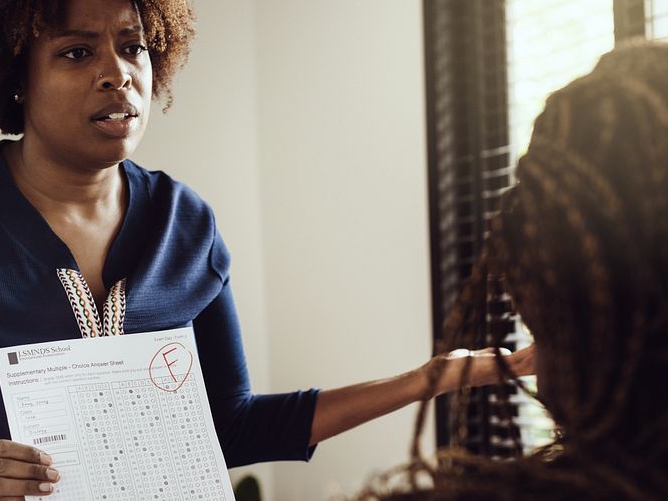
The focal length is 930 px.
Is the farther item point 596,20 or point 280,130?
point 280,130

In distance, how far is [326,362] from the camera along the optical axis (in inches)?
113

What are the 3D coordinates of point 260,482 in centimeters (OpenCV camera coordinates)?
(-24, 77, 306)

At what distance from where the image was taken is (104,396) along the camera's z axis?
3.77 feet

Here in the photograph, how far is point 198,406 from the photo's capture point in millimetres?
1218

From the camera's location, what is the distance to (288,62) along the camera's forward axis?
3.00 m

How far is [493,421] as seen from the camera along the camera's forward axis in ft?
7.77

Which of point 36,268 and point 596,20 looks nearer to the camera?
point 36,268

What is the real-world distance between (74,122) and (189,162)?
1.65 m

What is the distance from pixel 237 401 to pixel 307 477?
1582mm

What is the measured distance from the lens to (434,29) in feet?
8.21

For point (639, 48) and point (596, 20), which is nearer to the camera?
point (639, 48)

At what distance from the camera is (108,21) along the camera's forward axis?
1350 millimetres

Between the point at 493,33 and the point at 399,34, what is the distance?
28 centimetres

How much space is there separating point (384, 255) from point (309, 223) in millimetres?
376

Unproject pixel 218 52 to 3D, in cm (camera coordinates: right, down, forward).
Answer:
(-38, -65, 304)

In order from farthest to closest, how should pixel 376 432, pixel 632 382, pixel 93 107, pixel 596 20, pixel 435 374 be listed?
pixel 376 432 → pixel 596 20 → pixel 93 107 → pixel 435 374 → pixel 632 382

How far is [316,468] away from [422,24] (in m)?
1.39

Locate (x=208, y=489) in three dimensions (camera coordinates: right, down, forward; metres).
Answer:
(-0.16, 0.31, 1.18)

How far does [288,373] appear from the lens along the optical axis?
3036 millimetres

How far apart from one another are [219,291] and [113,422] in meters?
0.37

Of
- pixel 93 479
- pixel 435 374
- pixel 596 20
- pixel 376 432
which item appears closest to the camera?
pixel 435 374

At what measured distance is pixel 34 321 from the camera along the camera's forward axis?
1257mm
